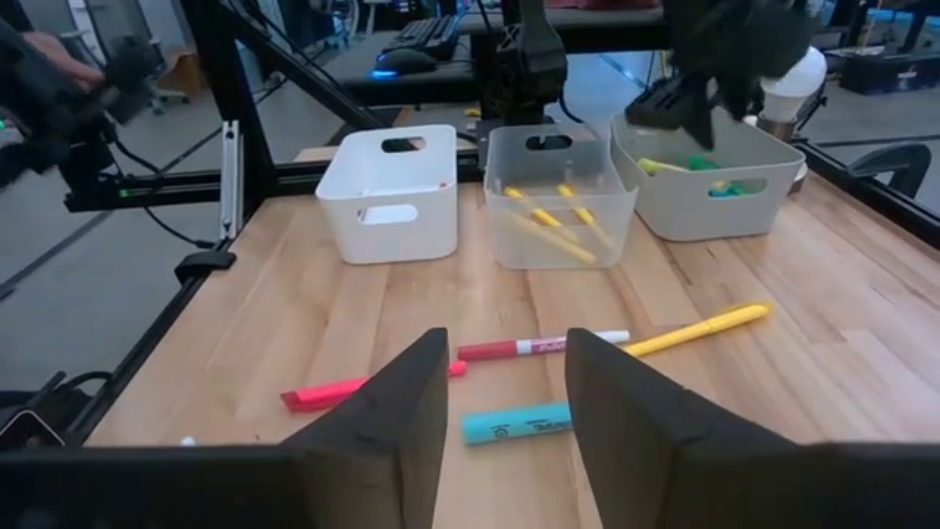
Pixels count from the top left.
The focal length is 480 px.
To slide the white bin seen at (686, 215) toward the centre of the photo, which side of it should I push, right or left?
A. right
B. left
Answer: A
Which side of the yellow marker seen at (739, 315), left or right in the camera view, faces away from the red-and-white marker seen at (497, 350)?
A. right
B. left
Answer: A
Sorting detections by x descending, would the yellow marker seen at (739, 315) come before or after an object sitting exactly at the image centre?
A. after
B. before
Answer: B
